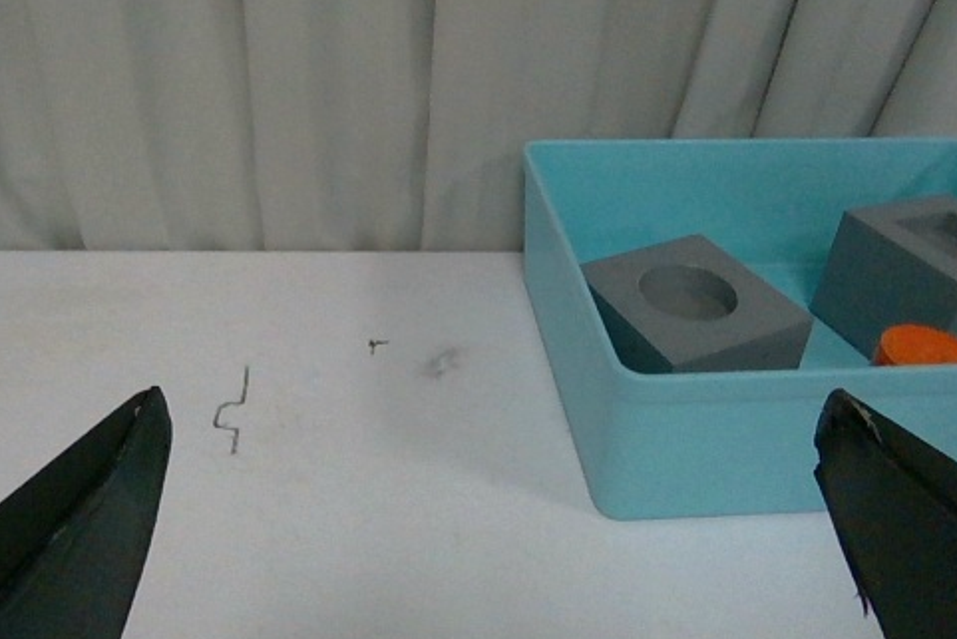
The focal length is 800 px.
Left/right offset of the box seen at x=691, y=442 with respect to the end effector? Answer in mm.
122 mm to the right

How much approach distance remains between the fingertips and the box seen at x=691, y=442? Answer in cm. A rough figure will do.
approx. 19 cm

